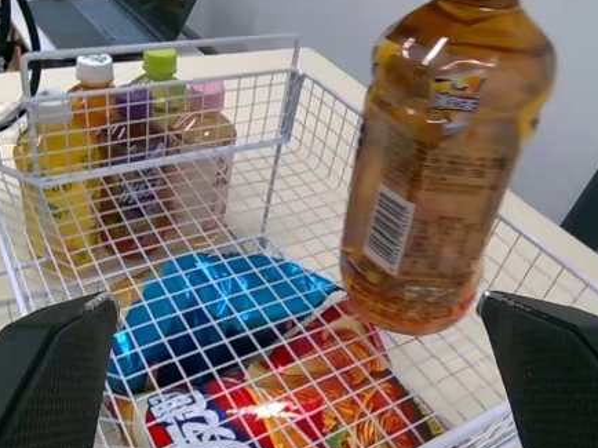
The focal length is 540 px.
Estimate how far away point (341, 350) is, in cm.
32.5
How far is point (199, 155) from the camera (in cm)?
38.6
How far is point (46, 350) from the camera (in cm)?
7.0
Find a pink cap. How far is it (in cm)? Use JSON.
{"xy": [208, 94], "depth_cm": 41.3}
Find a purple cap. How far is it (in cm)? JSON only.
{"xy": [131, 105], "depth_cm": 36.5}
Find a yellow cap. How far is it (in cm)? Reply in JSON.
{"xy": [159, 62], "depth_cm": 39.4}
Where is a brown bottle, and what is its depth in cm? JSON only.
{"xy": [462, 83], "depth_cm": 16.5}
